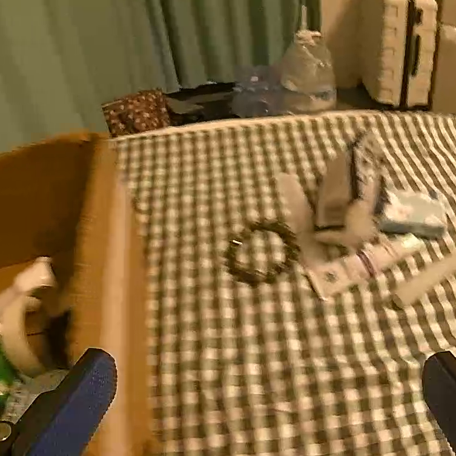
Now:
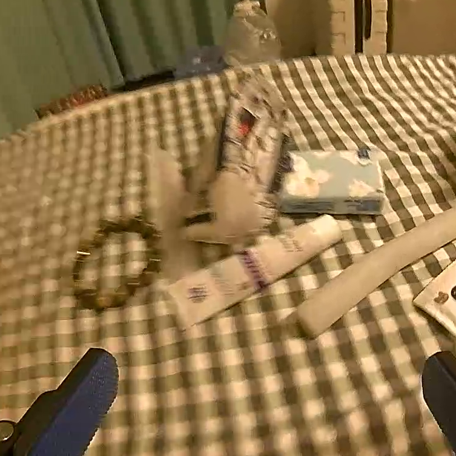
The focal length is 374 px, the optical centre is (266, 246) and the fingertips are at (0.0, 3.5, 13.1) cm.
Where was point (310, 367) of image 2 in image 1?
[401, 326]
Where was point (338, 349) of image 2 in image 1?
[417, 318]
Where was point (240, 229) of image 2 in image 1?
[358, 237]
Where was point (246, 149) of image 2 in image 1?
[365, 185]
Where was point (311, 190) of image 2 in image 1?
[401, 217]
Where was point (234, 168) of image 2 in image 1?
[363, 198]
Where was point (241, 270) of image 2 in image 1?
[359, 264]
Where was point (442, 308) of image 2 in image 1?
out of view
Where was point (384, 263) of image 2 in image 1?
[444, 268]
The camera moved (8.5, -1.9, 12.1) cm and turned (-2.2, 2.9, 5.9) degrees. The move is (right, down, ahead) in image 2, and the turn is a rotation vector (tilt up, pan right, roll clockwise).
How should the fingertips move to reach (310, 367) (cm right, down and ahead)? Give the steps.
In image 1: (401, 326)
Lens distortion: too large to triangulate
Depth ~ 19.6 cm
Right of the camera ~ 2.4 cm
Down from the camera ~ 6.6 cm
From the fingertips = (right, down, depth) - fingertips = (2.4, 6.6, 19.6) - (0.0, 3.5, 13.1) = (2.4, 3.1, 6.5) cm
Between the fingers? no
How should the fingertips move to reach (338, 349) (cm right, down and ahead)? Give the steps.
In image 1: (417, 318)
Lens distortion: too large to triangulate
Depth ~ 20.1 cm
Right of the camera ~ 4.0 cm
Down from the camera ~ 5.8 cm
From the fingertips = (right, down, depth) - fingertips = (4.0, 5.8, 20.1) - (0.0, 3.5, 13.1) = (4.0, 2.3, 7.0) cm
Between the fingers? no
